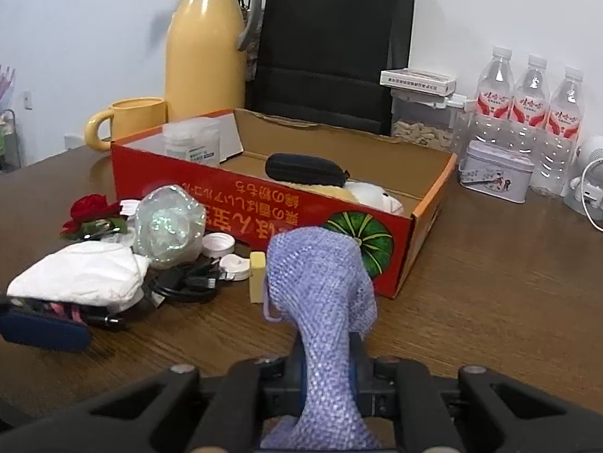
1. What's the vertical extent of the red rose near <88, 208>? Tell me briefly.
It stands 1.8 in high.
